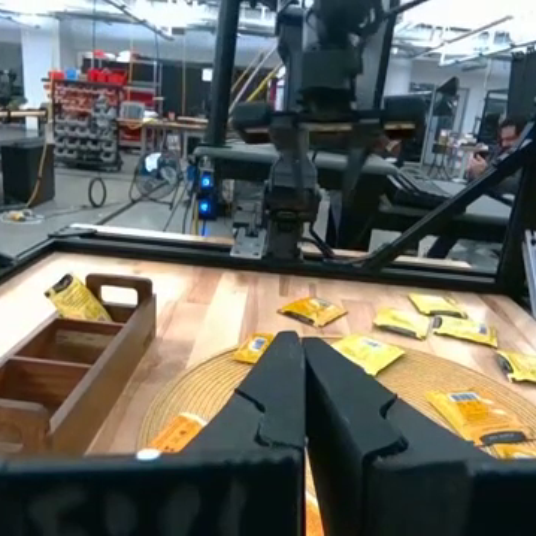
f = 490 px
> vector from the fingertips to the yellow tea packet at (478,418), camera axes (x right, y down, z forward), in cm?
(19.0, 11.7, 33.7)
